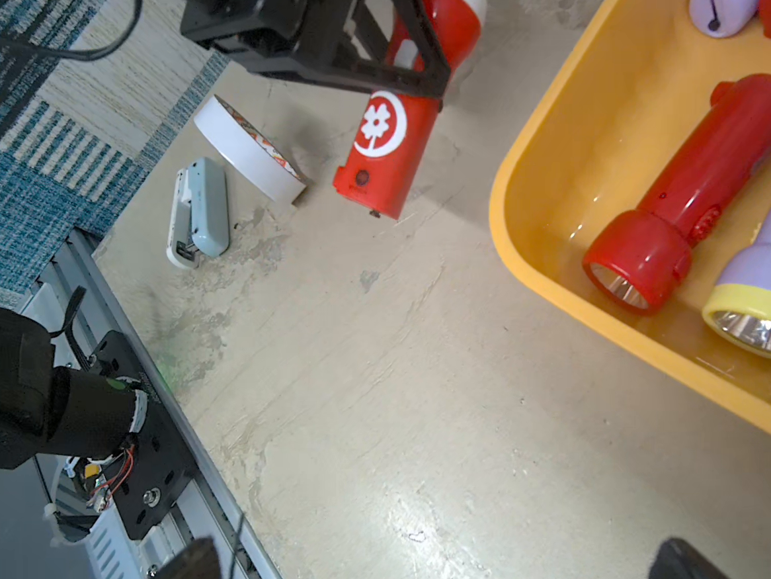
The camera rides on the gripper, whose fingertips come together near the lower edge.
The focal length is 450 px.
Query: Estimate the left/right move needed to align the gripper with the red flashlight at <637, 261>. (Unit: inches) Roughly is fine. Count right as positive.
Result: 4
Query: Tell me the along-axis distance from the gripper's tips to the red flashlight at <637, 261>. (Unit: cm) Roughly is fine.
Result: 15
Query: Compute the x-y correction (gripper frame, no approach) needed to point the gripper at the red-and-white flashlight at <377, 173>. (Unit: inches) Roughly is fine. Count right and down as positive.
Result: -1, -2
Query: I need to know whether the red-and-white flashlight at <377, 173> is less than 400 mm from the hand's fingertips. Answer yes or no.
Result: yes
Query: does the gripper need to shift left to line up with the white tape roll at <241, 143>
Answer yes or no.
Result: yes
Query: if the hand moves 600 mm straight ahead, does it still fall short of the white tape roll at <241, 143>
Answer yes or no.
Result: no
